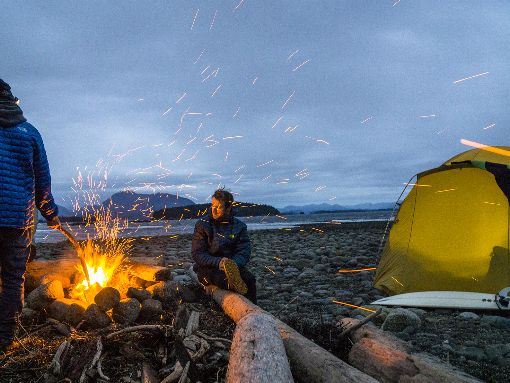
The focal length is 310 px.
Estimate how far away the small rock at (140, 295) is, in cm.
462.9
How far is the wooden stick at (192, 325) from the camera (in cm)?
375.6
